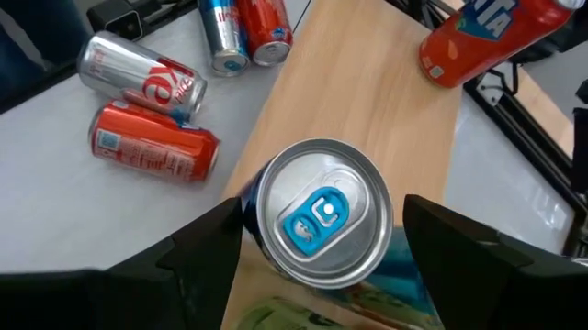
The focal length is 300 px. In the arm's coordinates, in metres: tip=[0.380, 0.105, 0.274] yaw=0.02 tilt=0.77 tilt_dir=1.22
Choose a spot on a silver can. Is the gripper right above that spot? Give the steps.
Silver can: at (316, 213)
Spot straight below the gripper: (322, 215)
Offset right in the picture ≈ -0.008 m
Offset up in the picture ≈ -0.003 m
Picture right, in the arm's axes = (cos(yaw), sin(yaw)) = (cos(0.02), sin(0.02)) = (1.000, 0.020)
Picture up, in the arm's axes = (-sin(yaw), cos(yaw)) = (-0.020, 1.000)
Move = offset right × picture right + offset up × picture up = -0.008 × (1.000, 0.020) + (-0.003) × (-0.020, 1.000) = (-0.008, -0.003) m
Target = tip + move = (0.380, 0.105) + (-0.008, -0.003) = (0.372, 0.102) m
Length of the move = √((-0.008)² + (-0.003)²) = 0.009 m
Lined up (within 0.02 m)? 0.009 < 0.02, so yes
